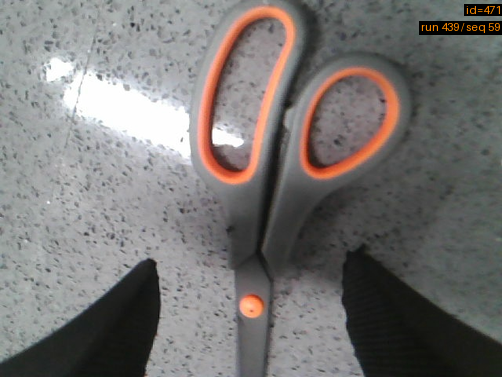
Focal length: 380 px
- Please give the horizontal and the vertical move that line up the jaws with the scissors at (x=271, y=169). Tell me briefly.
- Roughly 0.007 m right and 0.022 m up.
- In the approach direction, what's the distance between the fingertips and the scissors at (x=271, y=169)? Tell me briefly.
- Roughly 0.044 m ahead of the tips.
